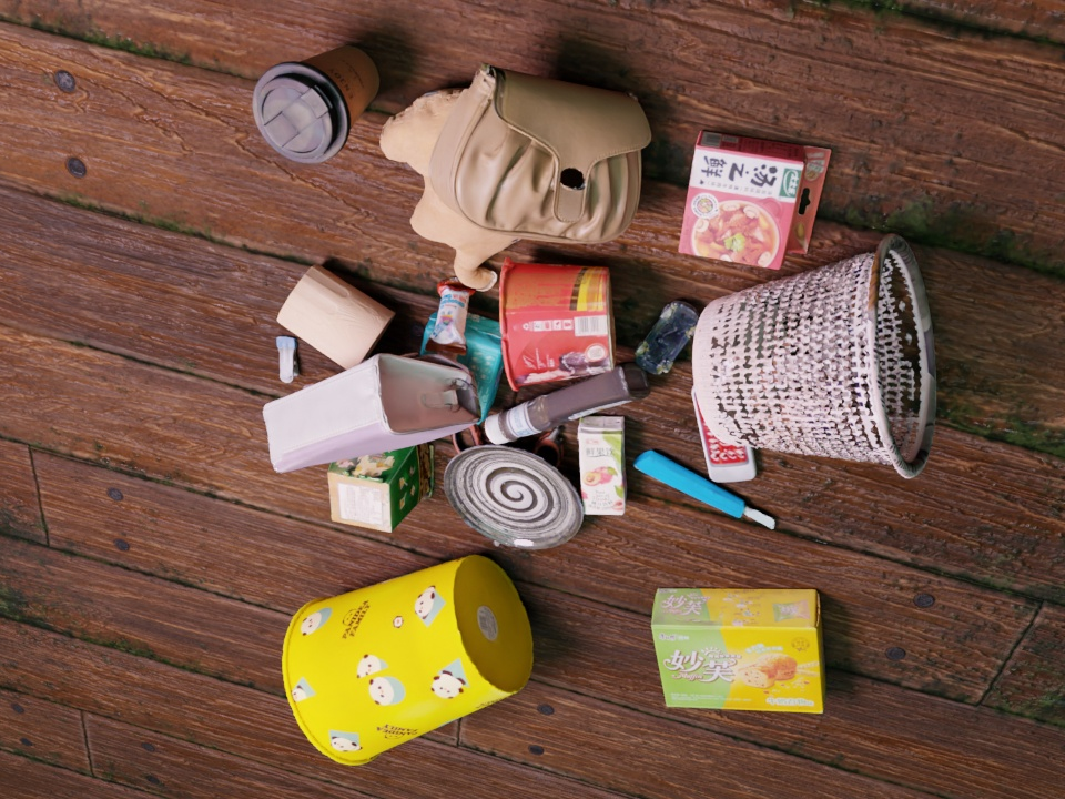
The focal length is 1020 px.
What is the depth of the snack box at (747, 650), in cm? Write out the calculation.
Edge pixels: (654, 648), (821, 648)
Physical span: about 21.6 cm
Apparent span = 821 - 654 = 167 px
Depth = focal length * physical span / apparent span = 1020 * 21.6 / 167 = 131.9 cm
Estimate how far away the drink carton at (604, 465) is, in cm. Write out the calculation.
Edge pixels: (601, 415), (602, 515)
Physical span: about 11.8 cm
Apparent span = sqrt((602 - 601)^2 + (515 - 415)^2) = 100 px
Depth = focal length * physical span / apparent span = 1020 * 11.8 / 100 = 120.4 cm
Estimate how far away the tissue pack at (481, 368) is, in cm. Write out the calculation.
Edge pixels: (481, 316), (481, 421)
Physical span: about 12.1 cm
Apparent span = 421 - 316 = 105 px
Depth = focal length * physical span / apparent span = 1020 * 12.1 / 105 = 117.5 cm
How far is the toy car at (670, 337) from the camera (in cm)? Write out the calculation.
Edge pixels: (690, 304), (645, 372)
Physical span: about 8.8 cm
Apparent span = sqrt((690 - 645)^2 + (372 - 304)^2) = 82 px
Depth = focal length * physical span / apparent span = 1020 * 8.8 / 82 = 109.5 cm
